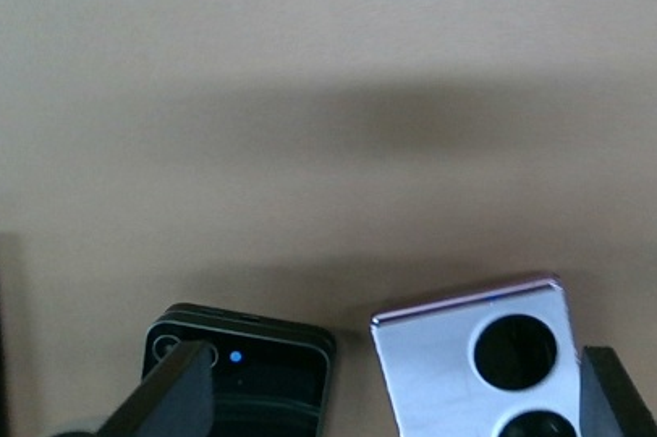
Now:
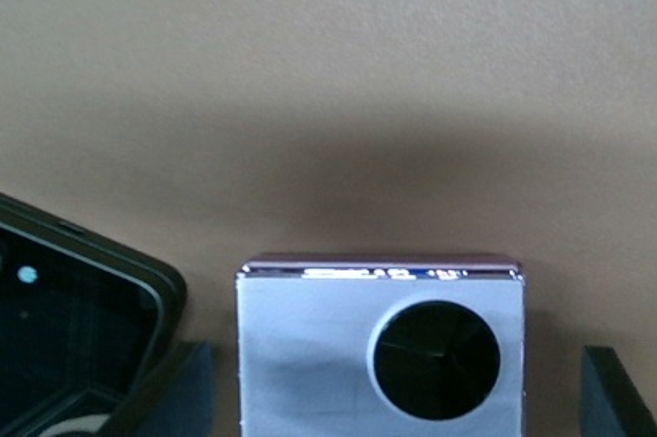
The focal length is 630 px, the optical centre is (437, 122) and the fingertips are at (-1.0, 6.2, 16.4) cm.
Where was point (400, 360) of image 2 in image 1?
[492, 356]
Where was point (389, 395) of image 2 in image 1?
[489, 381]
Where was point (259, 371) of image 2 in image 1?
[401, 385]
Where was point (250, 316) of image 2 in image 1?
[386, 351]
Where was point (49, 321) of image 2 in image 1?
[257, 383]
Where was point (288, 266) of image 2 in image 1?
[403, 313]
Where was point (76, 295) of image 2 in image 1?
[269, 362]
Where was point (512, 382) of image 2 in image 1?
[567, 355]
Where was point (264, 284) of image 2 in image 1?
[390, 328]
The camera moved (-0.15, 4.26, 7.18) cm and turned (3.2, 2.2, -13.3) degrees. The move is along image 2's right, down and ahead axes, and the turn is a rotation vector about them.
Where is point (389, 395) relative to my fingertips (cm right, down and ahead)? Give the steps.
Same point in image 1: (489, 381)
Lens distortion: small
Without the rotation = (489, 381) rotated by (-3.2, -2.2, 13.3) degrees = (399, 425)
Parallax in y = 425 - 395 = 30 px
Pixels from centre = 425 - 122 = 303 px
Depth = (focal length * move down - pixels from centre * move ahead) / parallax = (630 * 4.26 - 303 * 7.18) / 30 = (2683.8 - 2175.54) / 30 = 508.26 / 30 = 16.9 cm
Right of the camera = (x - centre x) * depth / focal length = (389 - 437) * 16.9 / 630 = -1.3 cm
Down from the camera = (y - centre y) * depth / focal length = (395 - 122) * 16.9 / 630 = 7.3 cm
From the fingertips = (right, down, depth) - fingertips = (-1.3, 7.3, 16.9) - (-1.0, 6.2, 16.4) = (-0.3, 1.1, 0.5) cm
Between the fingers? maybe
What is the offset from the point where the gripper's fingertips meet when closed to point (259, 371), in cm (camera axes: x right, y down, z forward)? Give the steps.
Same point in image 1: (401, 385)
Lens distortion: small
Without the rotation = (401, 385) rotated by (-3.2, -2.2, 13.3) degrees = (310, 410)
Parallax in x = 310 - 259 = 51 px
Pixels from centre = 310 - 437 = -127 px
Depth = (focal length * move right - pixels from centre * move ahead) / parallax = (630 * (-0.15) - (-127) * 7.18) / 51 = (-94.5 - (-911.86)) / 51 = 817.36 / 51 = 16.0 cm
Right of the camera = (x - centre x) * depth / focal length = (259 - 437) * 16.0 / 630 = -4.5 cm
Down from the camera = (y - centre y) * depth / focal length = (371 - 122) * 16.0 / 630 = 6.3 cm
From the fingertips = (right, down, depth) - fingertips = (-4.5, 6.3, 16.0) - (-1.0, 6.2, 16.4) = (-3.5, 0.1, -0.4) cm
Between the fingers? maybe
